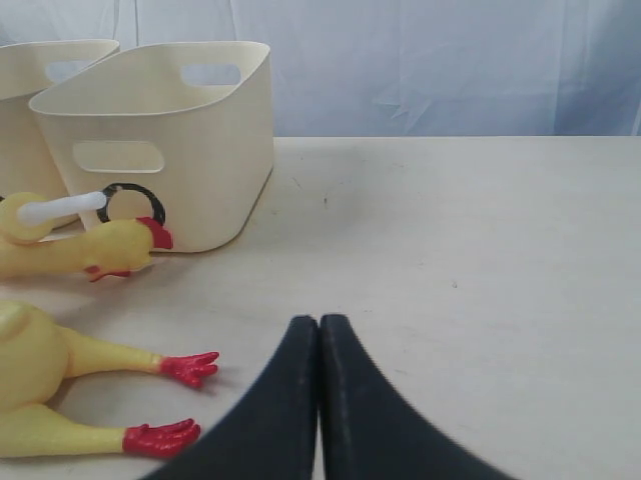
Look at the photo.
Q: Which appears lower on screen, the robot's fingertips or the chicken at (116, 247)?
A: The robot's fingertips
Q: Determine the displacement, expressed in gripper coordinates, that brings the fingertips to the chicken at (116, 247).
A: 0.163 m left, 0.091 m down and 0.275 m forward
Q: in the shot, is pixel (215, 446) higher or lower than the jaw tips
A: Lower
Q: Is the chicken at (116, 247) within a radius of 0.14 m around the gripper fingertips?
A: No
